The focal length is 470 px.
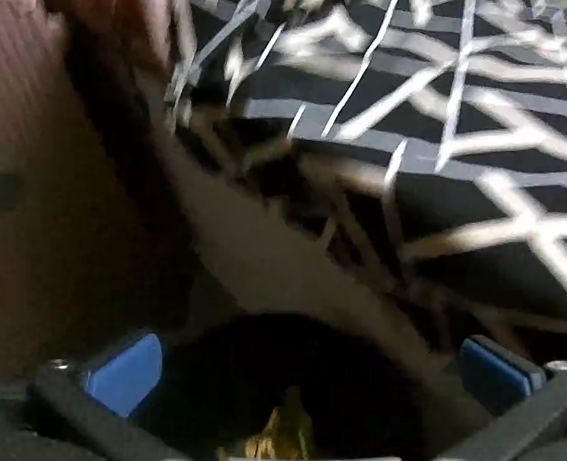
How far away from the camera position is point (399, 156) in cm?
25.6

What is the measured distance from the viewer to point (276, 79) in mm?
315

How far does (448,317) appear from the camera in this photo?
0.831 ft

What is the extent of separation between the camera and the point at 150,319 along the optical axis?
91.7 cm

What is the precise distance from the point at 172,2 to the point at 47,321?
62.2 cm

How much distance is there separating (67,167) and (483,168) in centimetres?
57.1

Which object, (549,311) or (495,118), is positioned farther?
(495,118)

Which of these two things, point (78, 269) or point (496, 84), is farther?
point (78, 269)

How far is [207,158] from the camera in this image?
0.36 meters

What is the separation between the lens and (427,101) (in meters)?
0.28

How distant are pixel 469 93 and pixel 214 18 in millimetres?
208

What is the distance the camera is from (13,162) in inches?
22.06

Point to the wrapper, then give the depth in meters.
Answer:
(282, 435), 0.550 meters

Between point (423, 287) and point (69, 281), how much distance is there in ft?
2.13

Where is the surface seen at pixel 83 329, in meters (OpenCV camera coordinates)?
(-0.373, 0.184, 0.810)

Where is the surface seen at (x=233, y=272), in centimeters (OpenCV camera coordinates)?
(-8.4, 7.0, 78.8)

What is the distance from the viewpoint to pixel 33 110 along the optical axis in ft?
1.78

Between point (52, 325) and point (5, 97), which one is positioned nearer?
point (5, 97)

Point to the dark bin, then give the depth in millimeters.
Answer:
(270, 376), 556 millimeters
